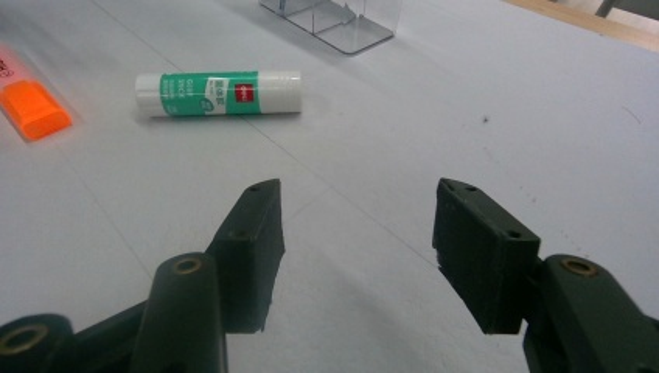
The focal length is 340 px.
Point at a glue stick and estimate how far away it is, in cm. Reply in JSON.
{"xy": [247, 92], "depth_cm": 19.8}
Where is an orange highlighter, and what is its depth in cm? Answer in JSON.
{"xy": [38, 115], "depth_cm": 19.1}
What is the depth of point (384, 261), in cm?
15.5
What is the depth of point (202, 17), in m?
0.30
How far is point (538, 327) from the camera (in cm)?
6.7
